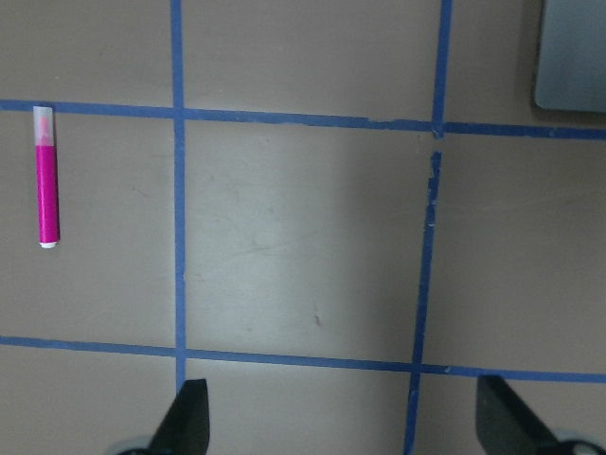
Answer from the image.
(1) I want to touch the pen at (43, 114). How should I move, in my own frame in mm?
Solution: Left by 257 millimetres / up by 135 millimetres / forward by 260 millimetres
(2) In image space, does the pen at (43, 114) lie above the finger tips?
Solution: Yes
